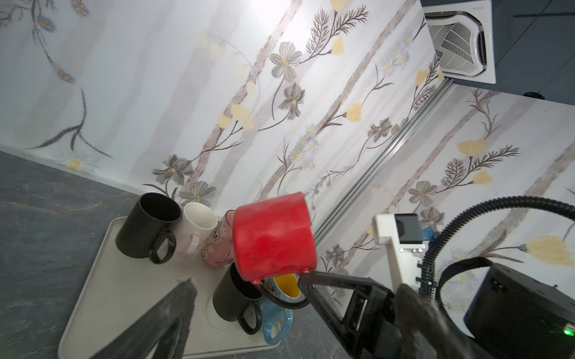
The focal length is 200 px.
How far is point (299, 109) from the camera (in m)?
0.67
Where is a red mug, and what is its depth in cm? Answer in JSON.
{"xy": [274, 242], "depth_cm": 20.8}
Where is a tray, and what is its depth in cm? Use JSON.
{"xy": [126, 284], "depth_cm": 35.1}
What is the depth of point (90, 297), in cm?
30.7
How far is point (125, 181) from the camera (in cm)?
54.1
